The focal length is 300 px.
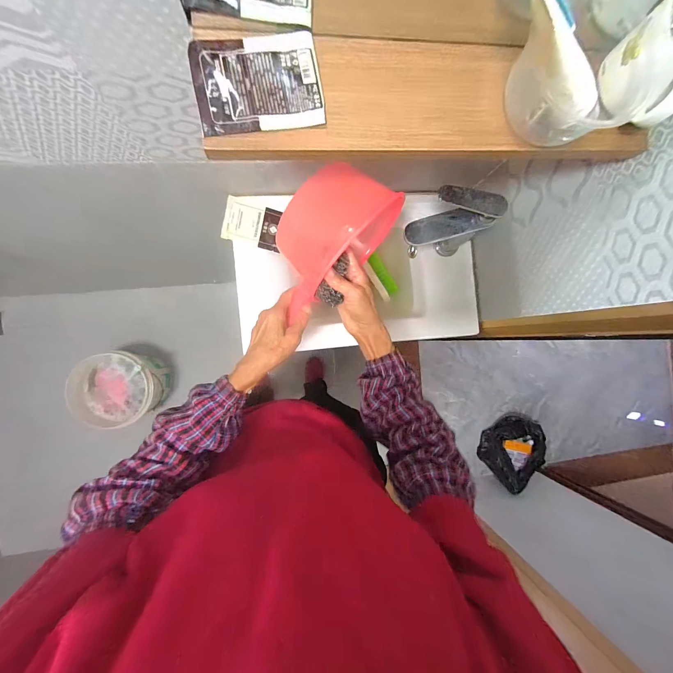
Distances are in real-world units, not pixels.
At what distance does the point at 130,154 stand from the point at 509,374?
1.554 meters

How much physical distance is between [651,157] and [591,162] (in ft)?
0.236

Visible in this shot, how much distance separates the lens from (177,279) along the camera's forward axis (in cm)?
162.2

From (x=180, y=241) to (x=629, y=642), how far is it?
2.354 meters

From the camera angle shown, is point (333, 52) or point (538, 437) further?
point (538, 437)

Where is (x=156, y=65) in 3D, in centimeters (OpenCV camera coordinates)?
(-18.2, -27.4, 30.1)

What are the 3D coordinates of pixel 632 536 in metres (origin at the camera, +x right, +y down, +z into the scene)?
(0.953, 0.645, 0.957)

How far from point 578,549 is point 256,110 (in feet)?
5.134

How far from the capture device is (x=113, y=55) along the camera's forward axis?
0.935ft

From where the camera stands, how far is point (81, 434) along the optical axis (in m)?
1.223

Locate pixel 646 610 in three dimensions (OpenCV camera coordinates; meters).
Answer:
(0.972, 0.860, 0.931)

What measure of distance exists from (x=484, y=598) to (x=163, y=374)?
122.7 centimetres

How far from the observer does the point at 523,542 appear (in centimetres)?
117.8

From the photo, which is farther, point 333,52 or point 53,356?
point 53,356

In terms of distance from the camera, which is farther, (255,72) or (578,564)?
(578,564)

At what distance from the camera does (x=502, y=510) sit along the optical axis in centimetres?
125.2

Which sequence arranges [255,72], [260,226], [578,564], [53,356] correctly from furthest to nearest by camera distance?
1. [53,356]
2. [578,564]
3. [260,226]
4. [255,72]

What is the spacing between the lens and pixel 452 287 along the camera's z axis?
644 mm

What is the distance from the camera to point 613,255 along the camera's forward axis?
36.9 cm

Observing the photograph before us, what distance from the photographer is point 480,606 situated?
0.977 ft

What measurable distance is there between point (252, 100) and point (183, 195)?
1386 mm

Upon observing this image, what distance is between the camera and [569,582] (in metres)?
1.077

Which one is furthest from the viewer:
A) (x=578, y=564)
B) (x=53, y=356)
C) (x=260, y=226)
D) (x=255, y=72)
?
(x=53, y=356)
